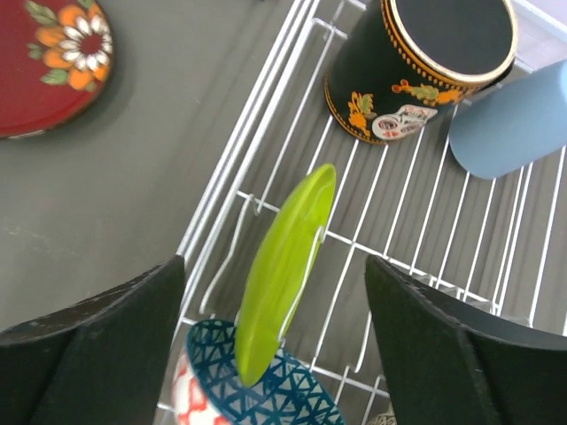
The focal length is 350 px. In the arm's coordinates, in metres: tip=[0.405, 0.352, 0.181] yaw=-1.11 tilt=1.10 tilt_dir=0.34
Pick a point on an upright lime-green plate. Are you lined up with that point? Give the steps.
Upright lime-green plate: at (283, 266)
Spot straight below the gripper: (262, 267)
Offset right in the picture ≈ 0.014 m
Offset up in the picture ≈ 0.002 m
Picture right, in the arm's axes = (cos(yaw), sin(yaw)) = (cos(-1.11), sin(-1.11)) = (0.445, -0.896)
Picture up, in the arm's axes = (-sin(yaw), cos(yaw)) = (0.896, 0.445)
Move = offset right · picture right + offset up · picture up = 0.014 · (0.445, -0.896) + 0.002 · (0.896, 0.445) = (0.008, -0.012) m
Goal = tip + move = (0.405, 0.352) + (0.008, -0.012) = (0.413, 0.340) m
Distance to move = √(0.008² + (-0.012)²) = 0.014 m
Lined up (within 0.02 m)? 0.014 < 0.02, so yes
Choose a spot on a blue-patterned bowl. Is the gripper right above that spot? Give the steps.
Blue-patterned bowl: at (267, 390)
Spot straight below the gripper: (262, 267)
Offset right in the picture ≈ 0.025 m
Offset up in the picture ≈ -0.085 m
Picture right, in the arm's axes = (cos(yaw), sin(yaw)) = (cos(-1.11), sin(-1.11)) = (0.445, -0.896)
Picture up, in the arm's axes = (-sin(yaw), cos(yaw)) = (0.896, 0.445)
Move = offset right · picture right + offset up · picture up = 0.025 · (0.445, -0.896) + (-0.085) · (0.896, 0.445) = (-0.065, -0.060) m
Goal = tip + move = (0.405, 0.352) + (-0.065, -0.060) = (0.340, 0.292) m
Distance to move = √((-0.065)² + (-0.060)²) = 0.088 m
Lined up (within 0.02 m)? 0.088 ≥ 0.02, so no
